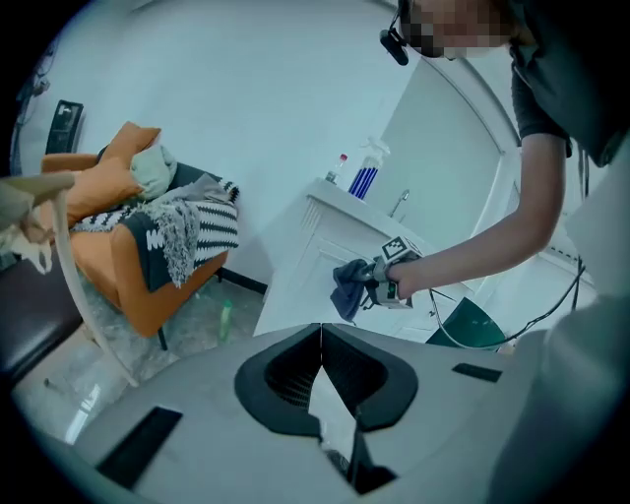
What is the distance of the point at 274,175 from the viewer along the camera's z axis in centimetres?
76.9

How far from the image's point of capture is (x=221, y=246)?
0.61 meters

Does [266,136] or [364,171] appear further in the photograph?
[266,136]

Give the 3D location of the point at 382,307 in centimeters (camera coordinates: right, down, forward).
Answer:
(26.6, 22.7, 55.6)

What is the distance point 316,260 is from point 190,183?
2.739 feet

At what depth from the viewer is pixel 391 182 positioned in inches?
38.91

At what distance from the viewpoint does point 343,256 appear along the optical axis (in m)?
0.46

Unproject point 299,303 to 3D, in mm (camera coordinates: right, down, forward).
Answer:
(-61, 183, 507)

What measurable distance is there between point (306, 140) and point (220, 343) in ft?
3.79

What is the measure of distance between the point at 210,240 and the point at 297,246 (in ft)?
1.18

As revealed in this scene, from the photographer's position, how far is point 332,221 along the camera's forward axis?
41.1cm

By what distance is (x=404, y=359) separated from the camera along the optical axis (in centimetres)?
5.5

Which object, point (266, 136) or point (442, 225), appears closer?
point (266, 136)

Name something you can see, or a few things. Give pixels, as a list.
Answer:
- orange armchair (134,261)

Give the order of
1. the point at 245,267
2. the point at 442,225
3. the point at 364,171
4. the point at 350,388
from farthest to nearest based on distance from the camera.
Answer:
the point at 442,225 → the point at 245,267 → the point at 364,171 → the point at 350,388

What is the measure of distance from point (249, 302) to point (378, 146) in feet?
3.49

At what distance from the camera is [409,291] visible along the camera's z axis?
11.16 inches

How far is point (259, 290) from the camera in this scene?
101.6 centimetres
